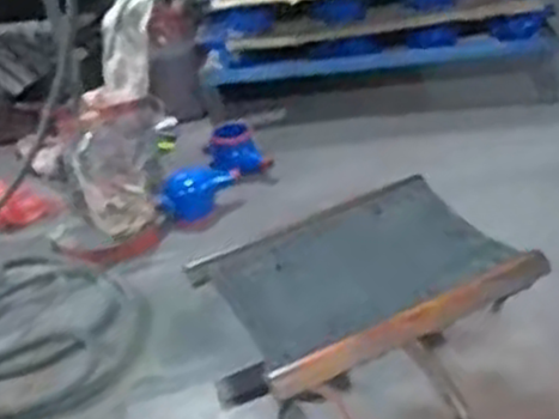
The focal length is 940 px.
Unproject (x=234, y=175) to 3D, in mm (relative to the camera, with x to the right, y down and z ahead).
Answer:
(-81, -61, 1698)

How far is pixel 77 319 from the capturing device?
4.678 feet

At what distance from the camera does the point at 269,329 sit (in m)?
1.007

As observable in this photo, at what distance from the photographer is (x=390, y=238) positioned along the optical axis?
3.631 ft

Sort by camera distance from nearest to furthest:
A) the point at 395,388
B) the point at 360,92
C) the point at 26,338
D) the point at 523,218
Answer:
the point at 395,388, the point at 26,338, the point at 523,218, the point at 360,92

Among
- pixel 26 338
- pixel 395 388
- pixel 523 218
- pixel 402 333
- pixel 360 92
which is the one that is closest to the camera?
pixel 402 333

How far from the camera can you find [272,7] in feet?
5.791

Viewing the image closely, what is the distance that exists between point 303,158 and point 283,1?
0.964 ft

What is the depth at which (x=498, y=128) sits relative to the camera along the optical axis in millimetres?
1792

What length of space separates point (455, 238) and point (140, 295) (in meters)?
0.556

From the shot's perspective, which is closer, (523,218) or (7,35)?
(523,218)

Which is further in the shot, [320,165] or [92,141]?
[320,165]

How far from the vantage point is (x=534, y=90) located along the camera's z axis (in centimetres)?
185.9

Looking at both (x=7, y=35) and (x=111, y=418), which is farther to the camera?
(x=7, y=35)

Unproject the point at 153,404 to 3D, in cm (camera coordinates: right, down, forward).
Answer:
(-16.5, 25.7, 125.0)

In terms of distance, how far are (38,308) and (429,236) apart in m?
0.684

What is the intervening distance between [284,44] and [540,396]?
929 mm

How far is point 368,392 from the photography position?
1201 mm

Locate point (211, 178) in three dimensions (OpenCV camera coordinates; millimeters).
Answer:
(-120, -54, 1665)

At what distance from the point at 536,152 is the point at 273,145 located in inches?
19.29

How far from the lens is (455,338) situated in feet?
4.369

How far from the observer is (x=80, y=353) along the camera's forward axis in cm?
135.4

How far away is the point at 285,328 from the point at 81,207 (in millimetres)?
677
